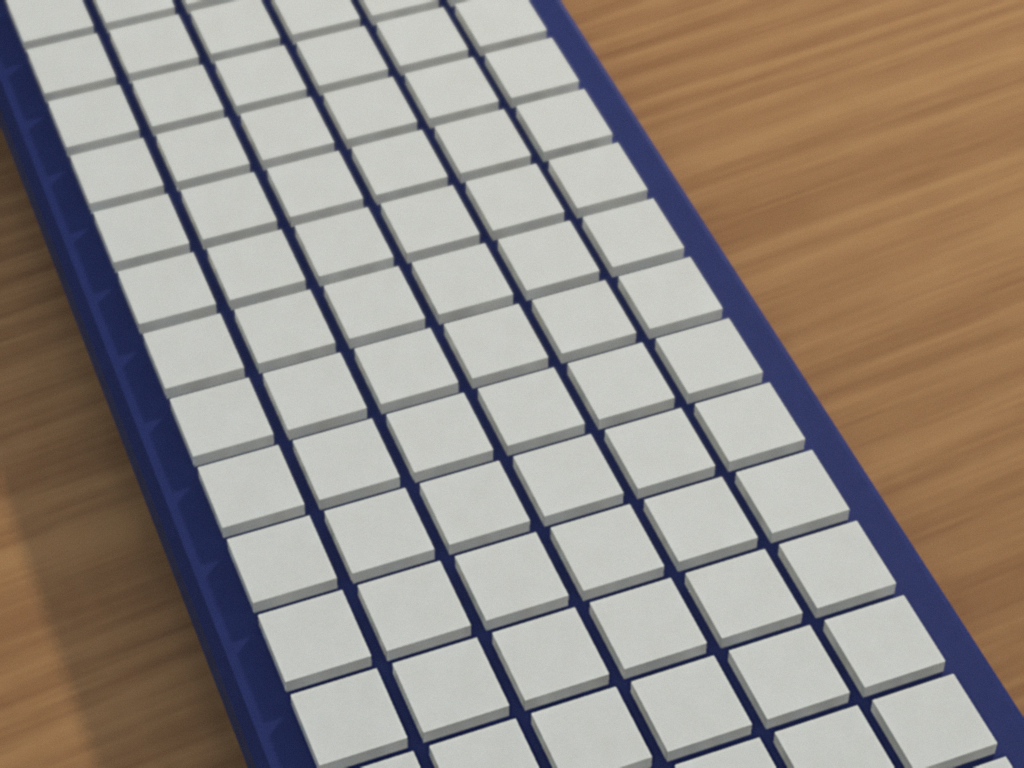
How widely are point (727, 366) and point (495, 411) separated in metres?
0.05

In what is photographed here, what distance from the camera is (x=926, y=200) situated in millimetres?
561

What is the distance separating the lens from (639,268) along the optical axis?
20.66 inches

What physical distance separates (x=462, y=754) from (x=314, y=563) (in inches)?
1.99

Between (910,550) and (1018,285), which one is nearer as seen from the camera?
(910,550)

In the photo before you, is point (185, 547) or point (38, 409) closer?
point (185, 547)

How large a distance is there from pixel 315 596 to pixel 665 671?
6.6 cm

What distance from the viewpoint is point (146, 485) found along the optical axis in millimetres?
487

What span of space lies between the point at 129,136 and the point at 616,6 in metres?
0.13

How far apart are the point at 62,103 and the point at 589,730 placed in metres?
0.20

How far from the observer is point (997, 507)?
500 millimetres

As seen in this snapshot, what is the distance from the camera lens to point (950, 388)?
1.712 feet

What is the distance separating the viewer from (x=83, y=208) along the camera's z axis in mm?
537

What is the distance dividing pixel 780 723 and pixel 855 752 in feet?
0.05

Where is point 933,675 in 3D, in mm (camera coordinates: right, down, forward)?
(75, 52, 455)

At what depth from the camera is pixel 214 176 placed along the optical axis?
54.1cm

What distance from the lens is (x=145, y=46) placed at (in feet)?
1.87

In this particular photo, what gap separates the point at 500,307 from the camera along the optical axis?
51.7cm

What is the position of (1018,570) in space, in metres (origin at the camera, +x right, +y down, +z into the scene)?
(0.097, 0.036, 0.489)

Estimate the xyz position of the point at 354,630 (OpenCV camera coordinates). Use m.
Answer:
(-0.028, 0.044, 0.457)

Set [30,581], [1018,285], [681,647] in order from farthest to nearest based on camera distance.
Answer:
[1018,285]
[30,581]
[681,647]

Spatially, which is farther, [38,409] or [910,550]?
[38,409]

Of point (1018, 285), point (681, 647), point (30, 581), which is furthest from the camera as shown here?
point (1018, 285)
